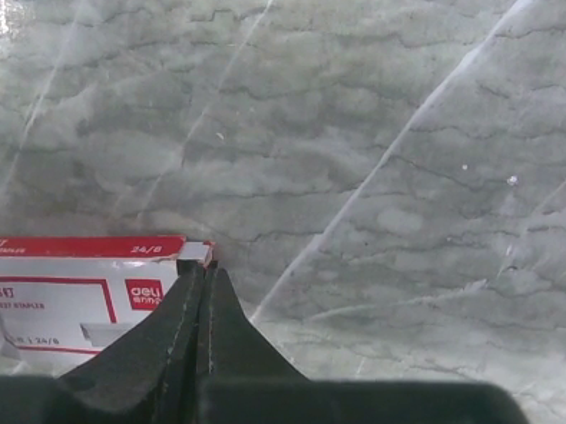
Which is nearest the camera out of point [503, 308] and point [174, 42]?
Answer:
Point [174, 42].
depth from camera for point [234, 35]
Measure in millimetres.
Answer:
About 119 mm.
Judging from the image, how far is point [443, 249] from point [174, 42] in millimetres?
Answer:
About 79 mm.
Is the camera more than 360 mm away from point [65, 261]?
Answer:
No.
